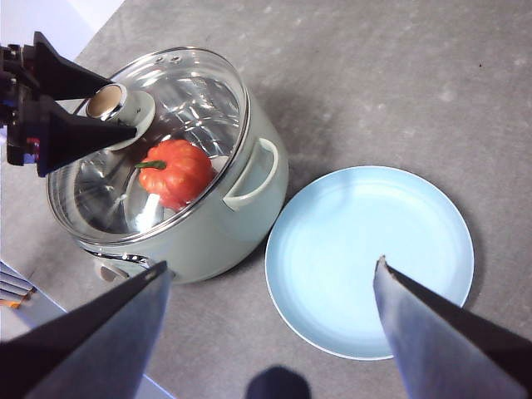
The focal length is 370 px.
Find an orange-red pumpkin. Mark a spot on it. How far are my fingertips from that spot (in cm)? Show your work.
Where the fingertips would meet: pixel (272, 270), depth ≈ 13.4 cm
Orange-red pumpkin: pixel (174, 173), depth ≈ 40.1 cm
Ahead = object depth - fingertip depth = 40.1 - 13.4 = 26.7 cm
Right of the fingertips ≈ -10.5 cm
Down from the fingertips ≈ -5.3 cm
Distance = √(ahead² + right² + down²) = √(26.7² + (-10.5)² + (-5.3)²) = 29.2 cm
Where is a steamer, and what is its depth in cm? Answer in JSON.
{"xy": [250, 209], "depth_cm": 36.9}
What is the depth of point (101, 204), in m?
0.421
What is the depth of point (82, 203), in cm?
40.1
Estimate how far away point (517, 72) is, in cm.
42.6
